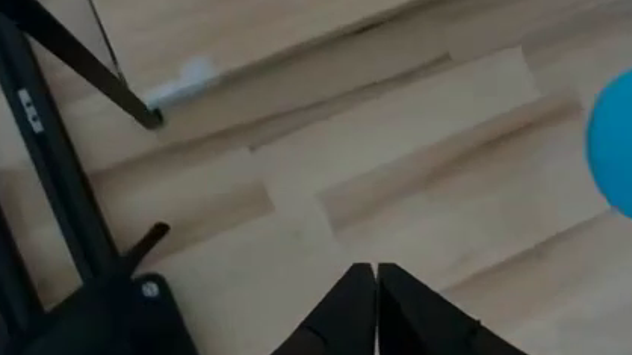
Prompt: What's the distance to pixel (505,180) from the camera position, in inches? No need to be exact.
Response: about 13in

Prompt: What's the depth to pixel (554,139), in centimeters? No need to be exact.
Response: about 34cm

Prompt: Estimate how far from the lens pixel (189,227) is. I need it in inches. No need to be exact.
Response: about 13in

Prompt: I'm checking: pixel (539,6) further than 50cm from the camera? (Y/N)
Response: N

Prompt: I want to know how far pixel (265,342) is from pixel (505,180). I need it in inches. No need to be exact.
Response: about 8in

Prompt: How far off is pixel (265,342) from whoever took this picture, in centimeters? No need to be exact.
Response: about 31cm

